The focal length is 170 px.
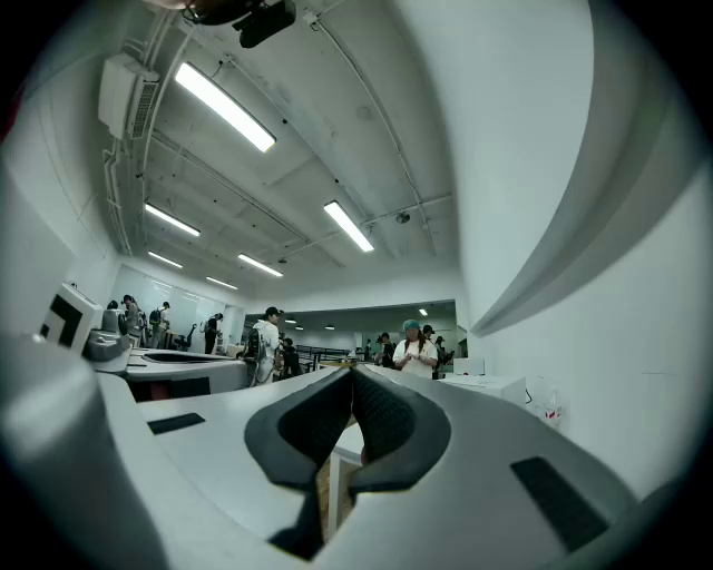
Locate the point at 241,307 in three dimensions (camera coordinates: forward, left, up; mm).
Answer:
(5774, 4372, -1036)

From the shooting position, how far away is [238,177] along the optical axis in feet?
7.013

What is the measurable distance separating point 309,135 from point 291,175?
2.833 feet

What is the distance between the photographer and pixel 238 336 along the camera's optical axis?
5359mm

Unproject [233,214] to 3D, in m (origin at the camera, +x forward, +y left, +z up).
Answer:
(3.102, 2.657, 1.472)

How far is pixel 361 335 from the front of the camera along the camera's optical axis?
5605mm

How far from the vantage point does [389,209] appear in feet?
8.488

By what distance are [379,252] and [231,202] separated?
3363 mm

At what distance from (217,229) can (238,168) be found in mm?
2495

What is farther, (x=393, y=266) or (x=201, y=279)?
(x=201, y=279)

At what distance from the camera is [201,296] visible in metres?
4.818

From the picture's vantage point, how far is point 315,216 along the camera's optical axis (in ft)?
9.786

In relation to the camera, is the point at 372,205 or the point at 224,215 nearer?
the point at 372,205

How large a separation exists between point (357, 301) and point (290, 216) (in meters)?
2.410

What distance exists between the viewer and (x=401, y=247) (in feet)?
11.264

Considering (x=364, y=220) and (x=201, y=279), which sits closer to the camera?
(x=364, y=220)

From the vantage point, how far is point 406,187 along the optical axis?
2.164 m

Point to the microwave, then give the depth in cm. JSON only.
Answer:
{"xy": [488, 385], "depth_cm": 56.9}
